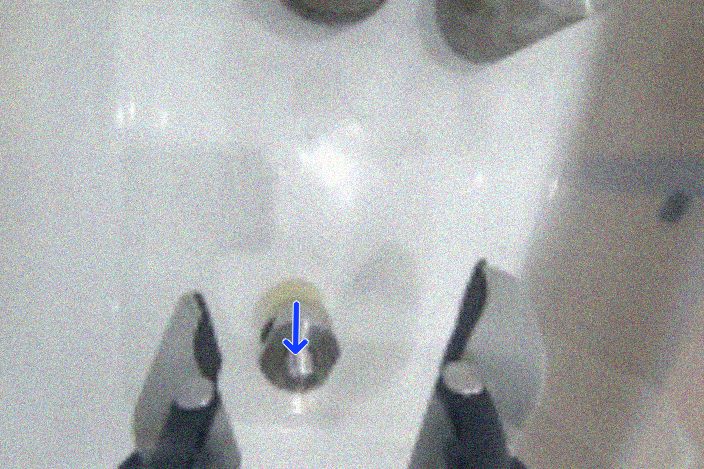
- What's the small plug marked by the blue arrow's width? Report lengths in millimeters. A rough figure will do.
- 23 millimetres
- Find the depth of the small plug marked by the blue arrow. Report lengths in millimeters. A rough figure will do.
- 117 millimetres
